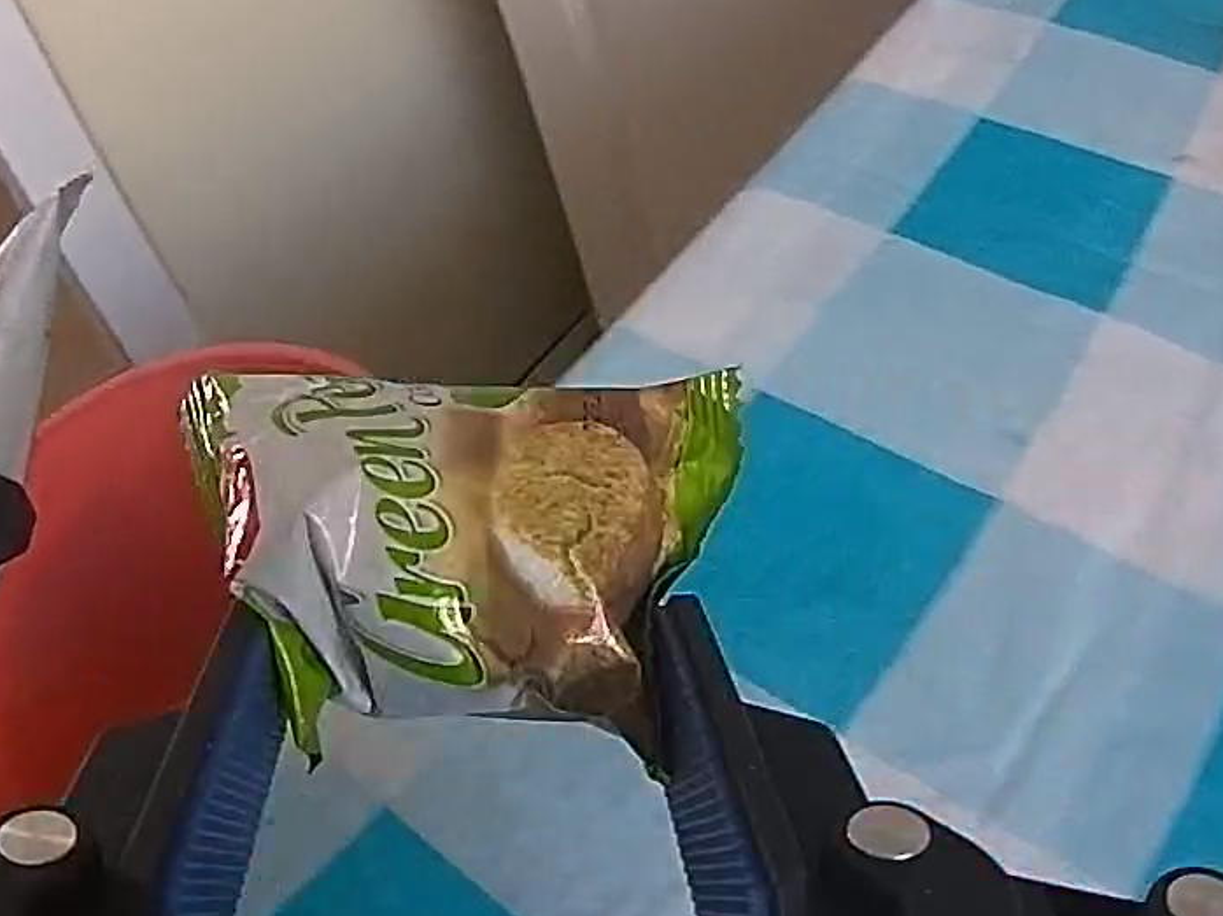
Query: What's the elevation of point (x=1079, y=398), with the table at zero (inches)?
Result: 0.0
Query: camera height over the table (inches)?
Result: 6.8
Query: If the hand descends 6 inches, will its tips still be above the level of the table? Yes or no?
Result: No
